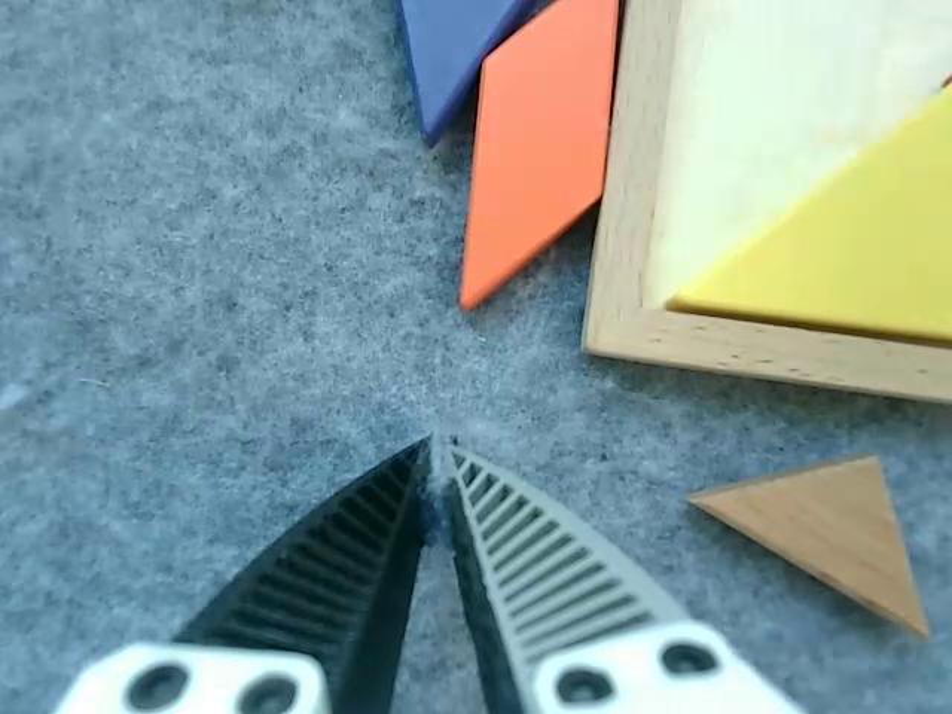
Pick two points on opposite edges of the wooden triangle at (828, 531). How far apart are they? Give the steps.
Real size ≈ 2.3 cm
Edges: (804, 572), (873, 457)
Size in the image = √((873 - 804)² + (572 - 457)²) = 134 px
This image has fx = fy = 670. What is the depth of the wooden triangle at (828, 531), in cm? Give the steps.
Depth = focal length · real size / size in the image = 670 · 2.3 / 134 = 11.5 cm
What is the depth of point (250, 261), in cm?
13.5
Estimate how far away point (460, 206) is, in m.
0.133
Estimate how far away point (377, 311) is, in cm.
13.3
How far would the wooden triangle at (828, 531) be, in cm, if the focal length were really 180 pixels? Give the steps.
Depth = focal length · real size / size in the image = 180 · 2.3 / 134 = 3.1 cm
